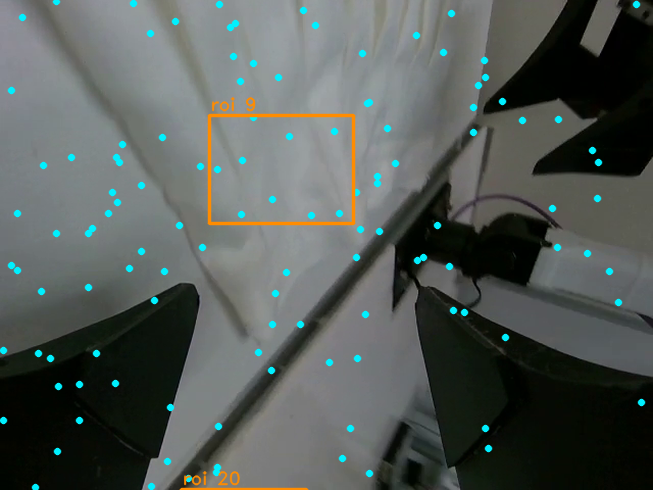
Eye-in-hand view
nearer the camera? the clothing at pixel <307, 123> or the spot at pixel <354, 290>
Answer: The clothing at pixel <307, 123>
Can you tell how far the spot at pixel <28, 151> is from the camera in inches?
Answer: 5.1 inches
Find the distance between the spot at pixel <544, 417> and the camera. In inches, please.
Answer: 2.5 inches
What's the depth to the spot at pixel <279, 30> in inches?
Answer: 8.3 inches
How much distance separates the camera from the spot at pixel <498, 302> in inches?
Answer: 34.6 inches
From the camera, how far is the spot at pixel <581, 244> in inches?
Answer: 17.6 inches
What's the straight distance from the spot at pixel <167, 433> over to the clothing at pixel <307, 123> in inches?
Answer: 8.1 inches
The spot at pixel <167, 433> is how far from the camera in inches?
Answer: 9.0 inches
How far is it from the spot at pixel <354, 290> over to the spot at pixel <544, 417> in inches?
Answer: 13.4 inches
